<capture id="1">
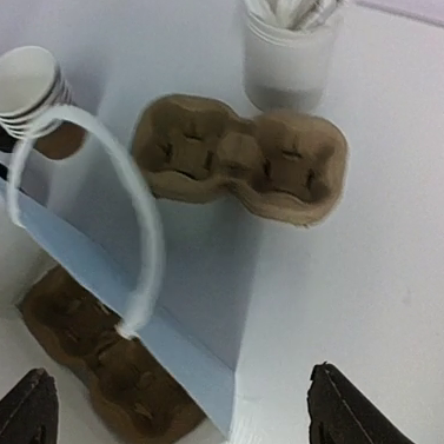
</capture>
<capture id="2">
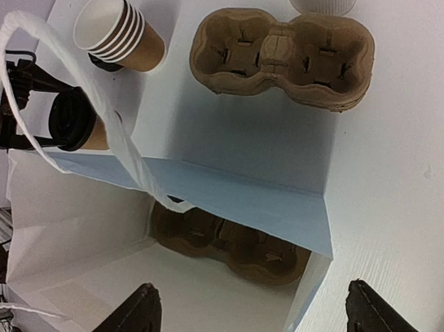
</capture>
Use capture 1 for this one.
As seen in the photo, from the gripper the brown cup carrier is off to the left.
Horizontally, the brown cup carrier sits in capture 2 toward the right.
